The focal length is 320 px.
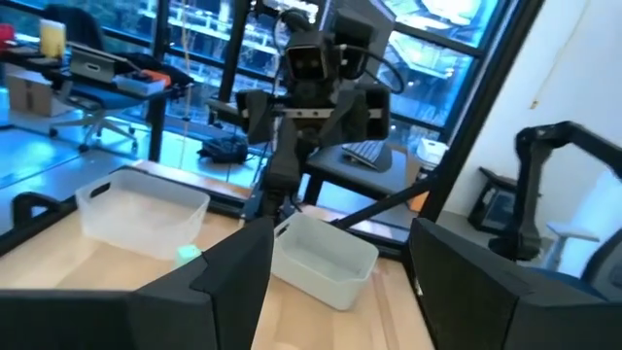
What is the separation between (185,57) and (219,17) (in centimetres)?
54.7

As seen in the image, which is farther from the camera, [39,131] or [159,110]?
[39,131]

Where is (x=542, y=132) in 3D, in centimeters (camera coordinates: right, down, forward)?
(53.2, -10.5, 72.3)

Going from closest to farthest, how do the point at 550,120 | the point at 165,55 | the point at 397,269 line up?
the point at 397,269
the point at 550,120
the point at 165,55

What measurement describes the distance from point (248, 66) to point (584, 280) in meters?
3.12

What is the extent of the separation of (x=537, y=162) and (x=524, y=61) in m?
2.44

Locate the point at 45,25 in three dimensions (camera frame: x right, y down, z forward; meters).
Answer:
(-1.605, -0.908, 1.856)

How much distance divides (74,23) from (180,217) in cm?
285.1

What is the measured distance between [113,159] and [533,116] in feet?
12.10

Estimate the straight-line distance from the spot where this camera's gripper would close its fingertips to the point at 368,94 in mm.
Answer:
281

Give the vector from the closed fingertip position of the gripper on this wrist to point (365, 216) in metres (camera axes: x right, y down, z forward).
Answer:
(0.113, 0.072, 0.638)

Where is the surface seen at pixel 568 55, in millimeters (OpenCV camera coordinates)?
(2079, -998, 2541)

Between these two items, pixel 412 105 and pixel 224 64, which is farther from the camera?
pixel 412 105

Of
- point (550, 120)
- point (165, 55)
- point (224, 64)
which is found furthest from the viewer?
point (165, 55)

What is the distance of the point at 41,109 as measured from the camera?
2913 mm

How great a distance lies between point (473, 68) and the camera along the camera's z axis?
10.714ft

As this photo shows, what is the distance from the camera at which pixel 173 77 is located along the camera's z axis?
2233mm

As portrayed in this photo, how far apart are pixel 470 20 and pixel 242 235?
3793 mm

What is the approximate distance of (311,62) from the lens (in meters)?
0.37

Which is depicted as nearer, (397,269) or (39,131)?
(397,269)

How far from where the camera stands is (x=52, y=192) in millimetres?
2053

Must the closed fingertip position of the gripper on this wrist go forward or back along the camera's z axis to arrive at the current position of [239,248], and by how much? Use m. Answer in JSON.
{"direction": "back", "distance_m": 0.030}

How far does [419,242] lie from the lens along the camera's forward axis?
0.317ft

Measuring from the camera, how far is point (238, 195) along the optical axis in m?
0.83

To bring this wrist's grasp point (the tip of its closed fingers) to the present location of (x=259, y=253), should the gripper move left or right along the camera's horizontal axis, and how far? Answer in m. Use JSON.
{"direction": "left", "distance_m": 0.025}

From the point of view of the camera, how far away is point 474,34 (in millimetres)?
3172

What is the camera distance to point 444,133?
3.54 m
